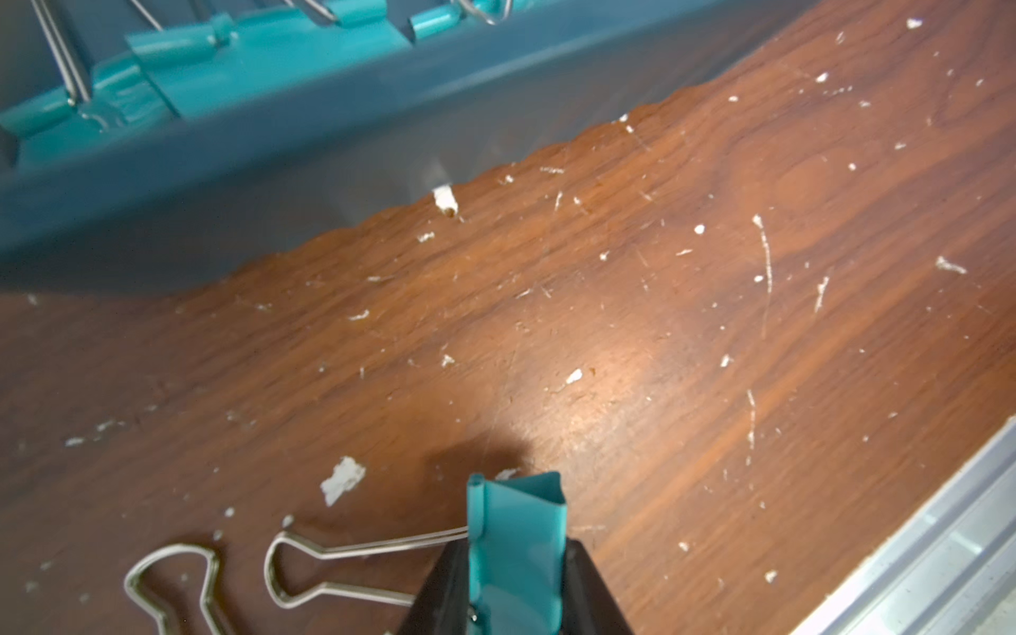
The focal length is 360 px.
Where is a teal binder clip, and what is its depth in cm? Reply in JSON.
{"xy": [516, 512], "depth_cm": 8.7}
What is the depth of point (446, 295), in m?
0.105
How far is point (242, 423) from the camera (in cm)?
9.4
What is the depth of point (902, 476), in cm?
15.0
